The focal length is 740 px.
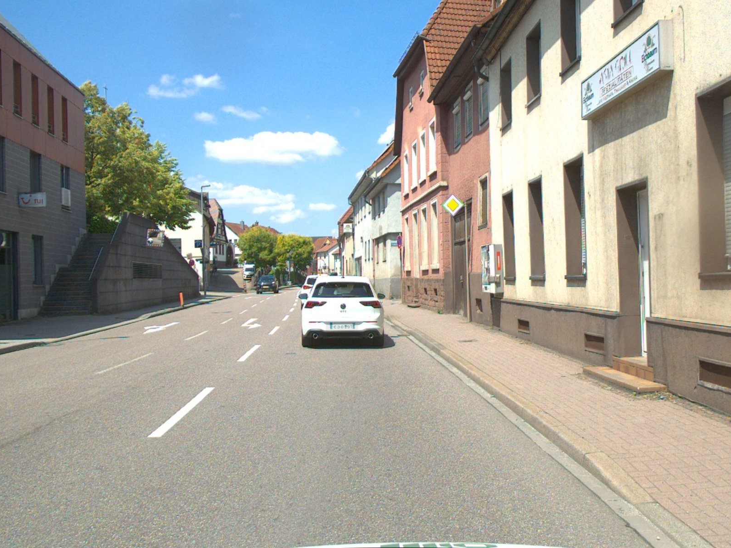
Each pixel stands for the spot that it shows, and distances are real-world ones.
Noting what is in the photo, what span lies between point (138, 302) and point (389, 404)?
94.8 ft

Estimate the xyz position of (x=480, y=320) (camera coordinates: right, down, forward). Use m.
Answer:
(2.96, 1.13, 18.86)

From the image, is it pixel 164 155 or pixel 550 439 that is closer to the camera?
pixel 550 439

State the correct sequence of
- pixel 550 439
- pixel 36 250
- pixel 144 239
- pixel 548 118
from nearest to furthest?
1. pixel 550 439
2. pixel 548 118
3. pixel 36 250
4. pixel 144 239

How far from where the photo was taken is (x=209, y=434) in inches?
282

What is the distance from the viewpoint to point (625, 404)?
7.60 meters

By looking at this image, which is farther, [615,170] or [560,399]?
[615,170]

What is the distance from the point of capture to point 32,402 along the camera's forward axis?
30.8ft

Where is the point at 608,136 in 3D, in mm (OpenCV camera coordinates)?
(3188, -1720, 9542)

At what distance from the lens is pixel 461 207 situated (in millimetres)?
19633

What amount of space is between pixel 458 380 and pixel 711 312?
437 cm

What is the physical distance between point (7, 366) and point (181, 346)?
348 centimetres

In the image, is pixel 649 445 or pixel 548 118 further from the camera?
pixel 548 118

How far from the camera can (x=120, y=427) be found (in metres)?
7.56

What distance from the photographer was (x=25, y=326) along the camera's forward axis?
25.0m

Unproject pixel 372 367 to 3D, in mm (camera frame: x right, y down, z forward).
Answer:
(112, 1461, 12086)

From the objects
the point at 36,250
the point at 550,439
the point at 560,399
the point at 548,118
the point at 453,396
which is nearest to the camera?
the point at 550,439

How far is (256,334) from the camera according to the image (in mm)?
19387

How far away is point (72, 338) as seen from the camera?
20527 millimetres

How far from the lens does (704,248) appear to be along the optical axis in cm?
713

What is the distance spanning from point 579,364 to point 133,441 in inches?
250

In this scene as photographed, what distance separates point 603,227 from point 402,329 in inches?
448

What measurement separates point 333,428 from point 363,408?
1.17m
